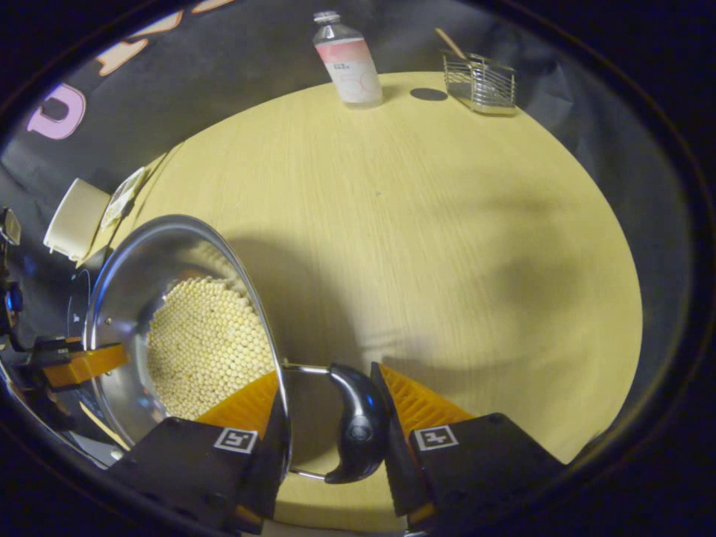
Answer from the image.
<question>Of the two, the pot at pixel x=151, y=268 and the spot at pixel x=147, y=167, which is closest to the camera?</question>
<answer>pot at pixel x=151, y=268</answer>
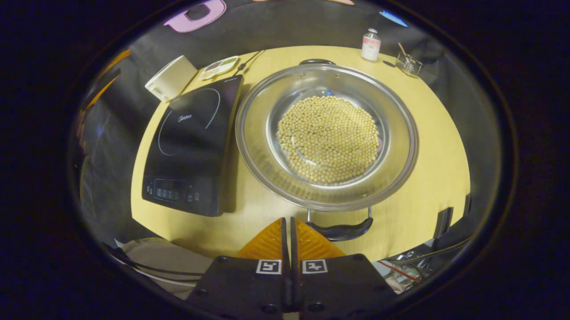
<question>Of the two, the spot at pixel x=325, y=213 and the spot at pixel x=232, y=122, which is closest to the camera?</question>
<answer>spot at pixel x=325, y=213</answer>
